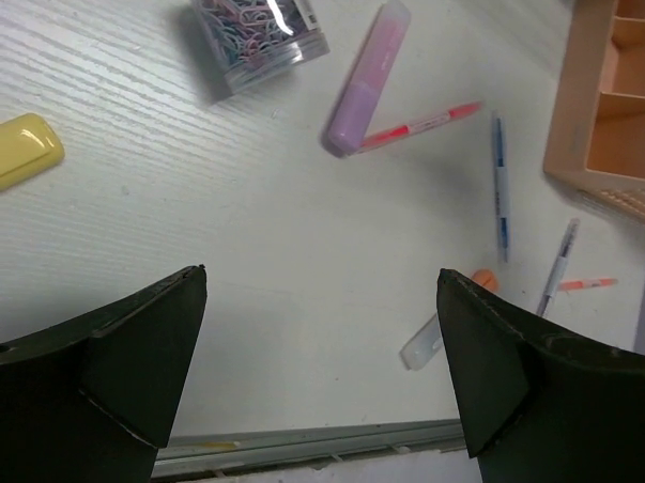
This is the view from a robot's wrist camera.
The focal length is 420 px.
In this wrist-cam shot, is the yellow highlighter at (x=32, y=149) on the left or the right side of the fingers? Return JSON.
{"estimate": "left"}
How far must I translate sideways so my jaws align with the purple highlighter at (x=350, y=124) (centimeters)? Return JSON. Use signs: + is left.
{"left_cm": -1.5}
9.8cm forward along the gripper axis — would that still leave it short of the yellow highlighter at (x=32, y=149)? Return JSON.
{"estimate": false}
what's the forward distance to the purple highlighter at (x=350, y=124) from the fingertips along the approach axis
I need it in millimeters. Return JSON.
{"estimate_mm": 147}
